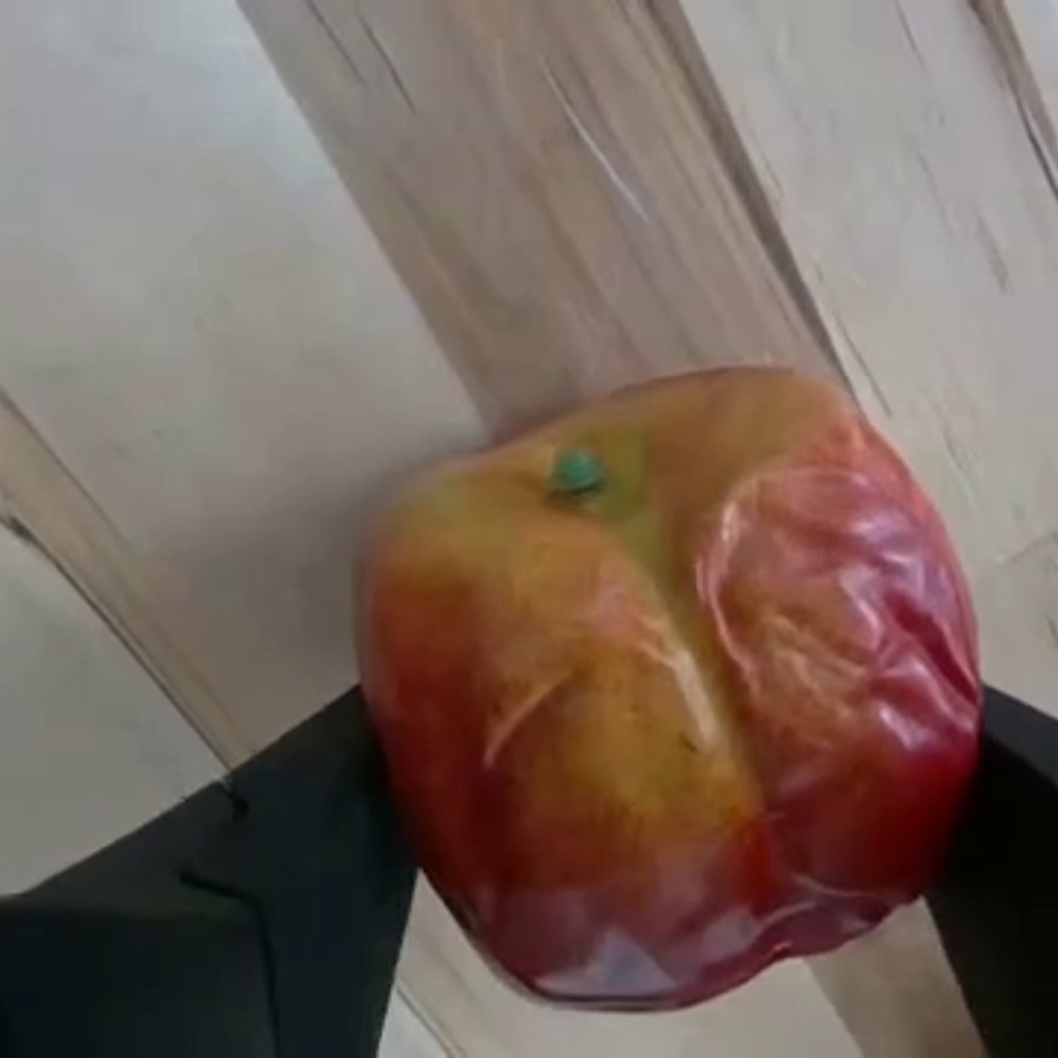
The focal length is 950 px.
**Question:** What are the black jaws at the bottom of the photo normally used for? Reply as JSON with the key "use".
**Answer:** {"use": "gripping and holding objects"}

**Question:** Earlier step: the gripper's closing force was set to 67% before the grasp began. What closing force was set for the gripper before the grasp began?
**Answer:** The closing force was set to 67%.

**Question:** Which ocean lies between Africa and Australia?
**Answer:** The Indian Ocean lies between Africa and Australia.

**Question:** What would you say the width of the red apple seen at column 668, row 683 is in inches? A rough figure will do.
**Answer:** 2 inches

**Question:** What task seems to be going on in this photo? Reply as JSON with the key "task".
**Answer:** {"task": "grasping an object with the gripper"}

**Question:** i need the depth for the red apple seen at column 668, row 683
(Unit: inches) A rough figure will do.
**Answer:** 3 inches

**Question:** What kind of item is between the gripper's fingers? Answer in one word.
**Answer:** Fruit

